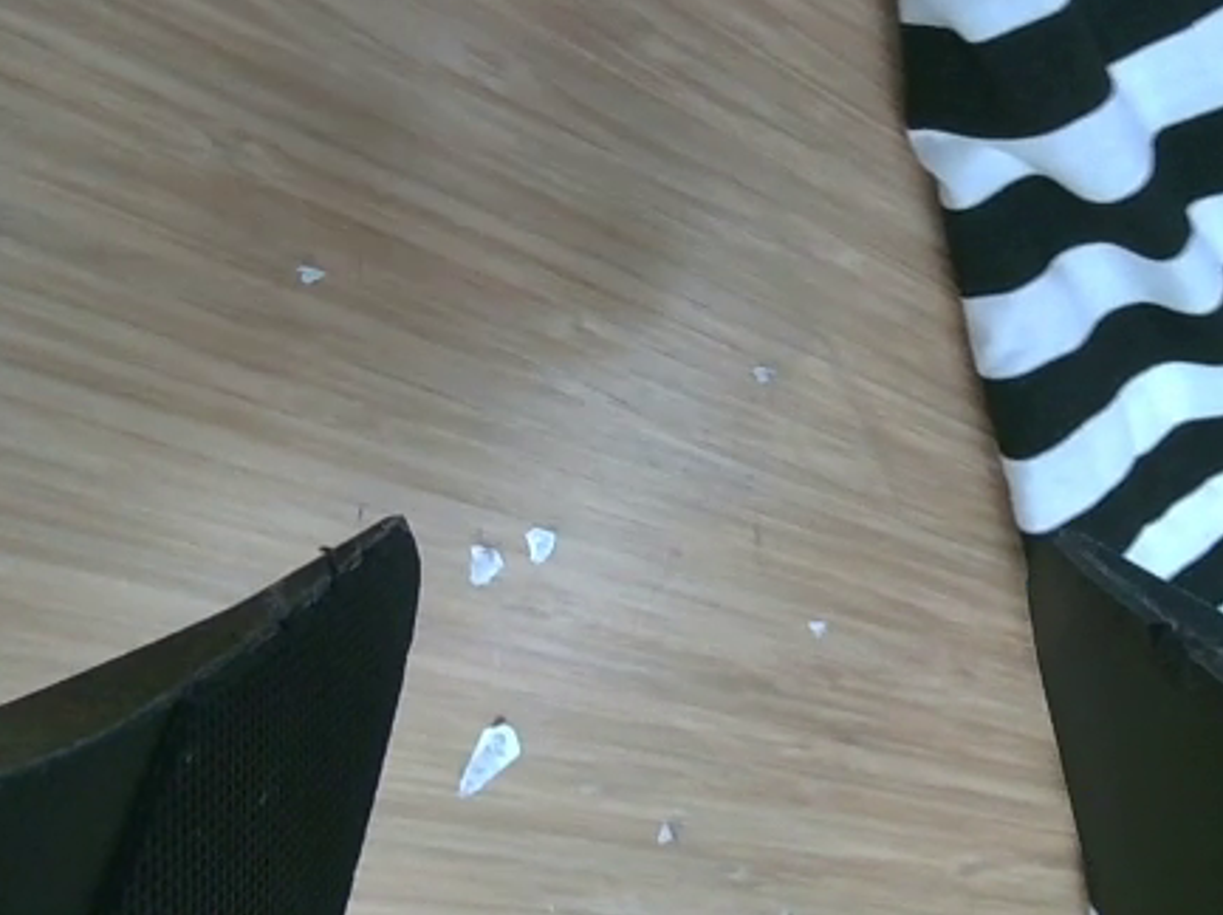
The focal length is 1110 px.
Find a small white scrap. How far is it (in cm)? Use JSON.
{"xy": [501, 746], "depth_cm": 21.2}
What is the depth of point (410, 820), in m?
0.21
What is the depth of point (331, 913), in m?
0.12
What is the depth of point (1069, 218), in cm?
20.9
